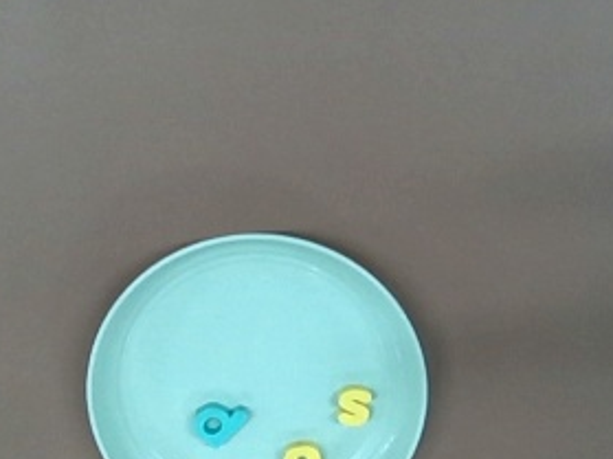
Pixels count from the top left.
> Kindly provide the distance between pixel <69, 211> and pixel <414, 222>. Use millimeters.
197
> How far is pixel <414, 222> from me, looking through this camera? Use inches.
19.4
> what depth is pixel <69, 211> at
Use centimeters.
48.4
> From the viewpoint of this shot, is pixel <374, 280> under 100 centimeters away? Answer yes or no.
yes
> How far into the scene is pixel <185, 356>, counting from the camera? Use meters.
0.501
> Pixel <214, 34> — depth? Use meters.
0.467
